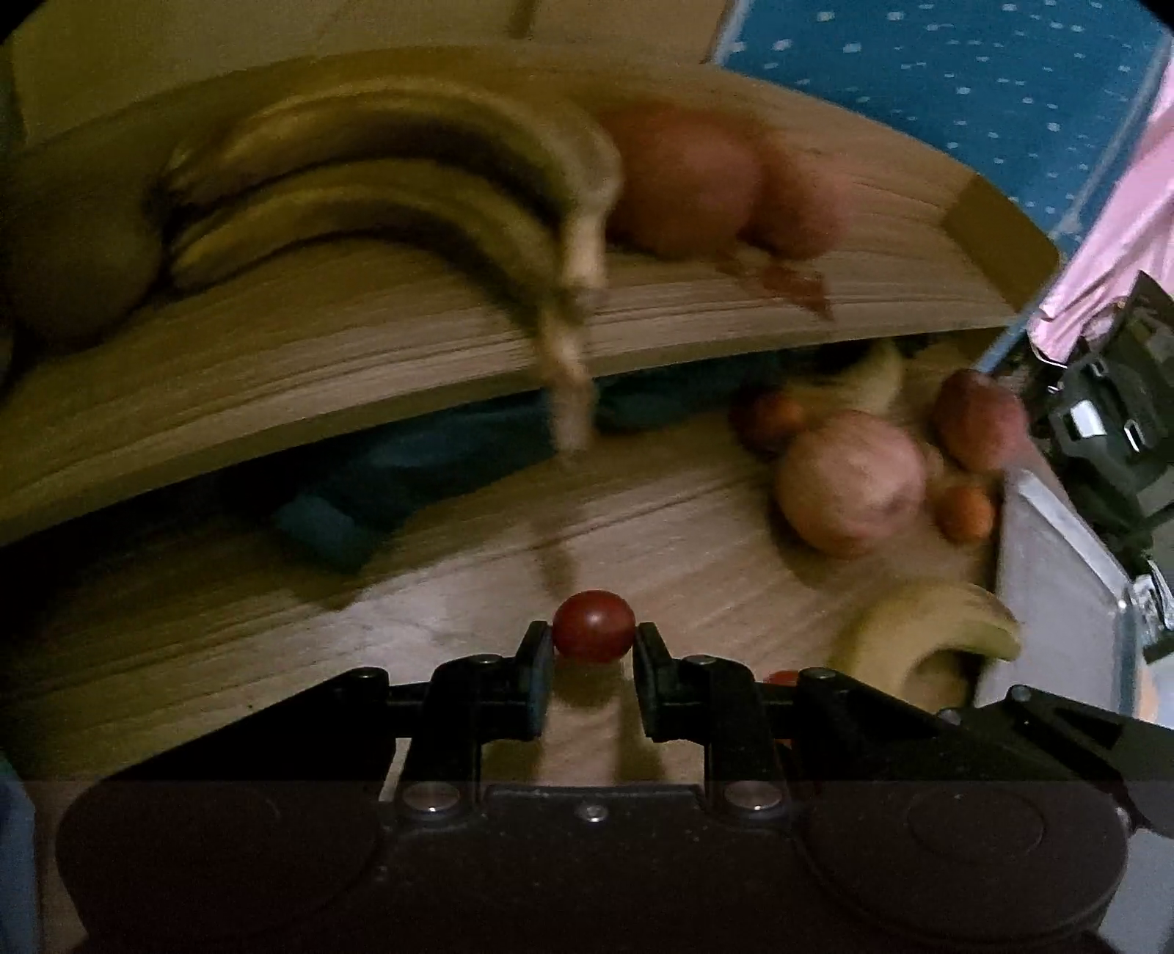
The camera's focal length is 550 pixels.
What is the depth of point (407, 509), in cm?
17.3
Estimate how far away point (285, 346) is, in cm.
13.7
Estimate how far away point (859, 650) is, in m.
0.186
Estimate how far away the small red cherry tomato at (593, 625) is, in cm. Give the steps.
Actual size ≈ 2.1 cm
Edge pixels: (589, 663), (597, 589)
Apparent size = √((597 − 589)² + (663 − 589)²) = 74 px
Distance = focal length × actual size ÷ apparent size = 550 × 2.1 ÷ 74 = 15.6 cm
